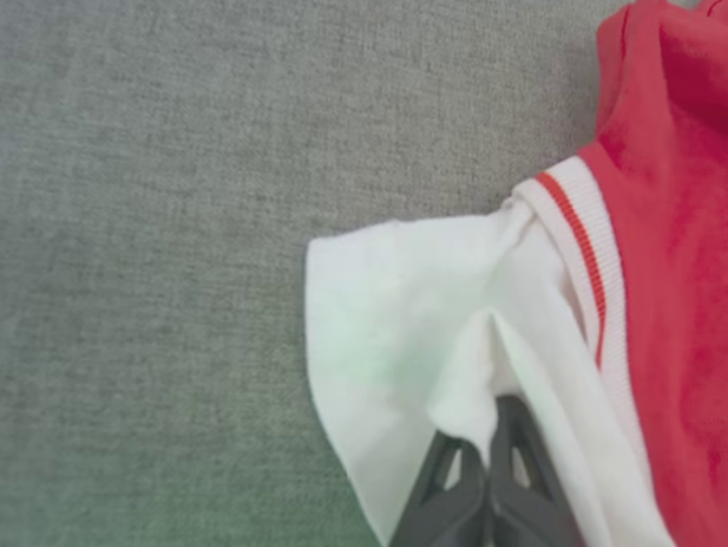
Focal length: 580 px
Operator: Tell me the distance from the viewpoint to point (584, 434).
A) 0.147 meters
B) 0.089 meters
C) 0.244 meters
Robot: B
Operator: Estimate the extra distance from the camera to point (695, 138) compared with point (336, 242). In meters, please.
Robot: 0.021 meters
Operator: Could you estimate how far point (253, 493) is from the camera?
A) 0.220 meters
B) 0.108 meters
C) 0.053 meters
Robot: B
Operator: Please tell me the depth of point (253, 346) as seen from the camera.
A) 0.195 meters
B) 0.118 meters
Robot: B
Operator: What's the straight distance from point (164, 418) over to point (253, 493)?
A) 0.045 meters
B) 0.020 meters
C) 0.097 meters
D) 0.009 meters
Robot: B
